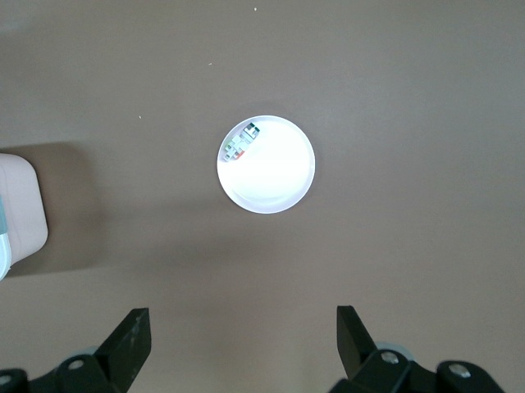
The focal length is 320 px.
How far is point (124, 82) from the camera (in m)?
0.595
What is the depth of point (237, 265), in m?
0.641
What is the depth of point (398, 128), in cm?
60.2
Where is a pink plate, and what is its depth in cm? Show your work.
Location: (283, 175)
Opposite edges: (216, 164), (315, 164)
Size in pixels = 315 - 216 = 99 px
Actual size ≈ 18.5 cm
Depth = focal length * actual size / size in pixels = 320 * 18.5 / 99 = 59.8 cm
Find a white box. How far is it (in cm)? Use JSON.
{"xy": [20, 216], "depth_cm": 54.3}
